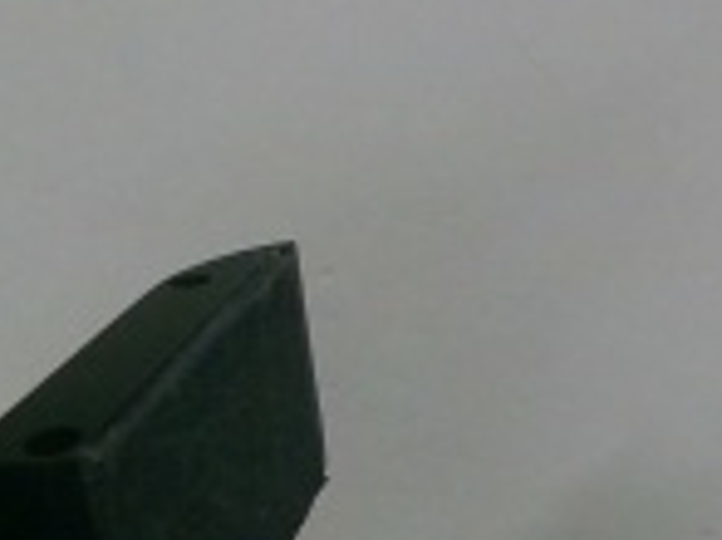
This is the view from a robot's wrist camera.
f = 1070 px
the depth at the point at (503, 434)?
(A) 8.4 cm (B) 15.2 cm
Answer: B
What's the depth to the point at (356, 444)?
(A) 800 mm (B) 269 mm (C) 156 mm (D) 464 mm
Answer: C
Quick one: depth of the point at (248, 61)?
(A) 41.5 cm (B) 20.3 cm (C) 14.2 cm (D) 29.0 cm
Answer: B
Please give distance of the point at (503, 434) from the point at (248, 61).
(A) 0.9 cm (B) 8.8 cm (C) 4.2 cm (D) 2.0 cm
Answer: B
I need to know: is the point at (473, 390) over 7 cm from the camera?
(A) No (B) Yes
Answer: B
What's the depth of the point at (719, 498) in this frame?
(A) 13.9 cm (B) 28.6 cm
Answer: A
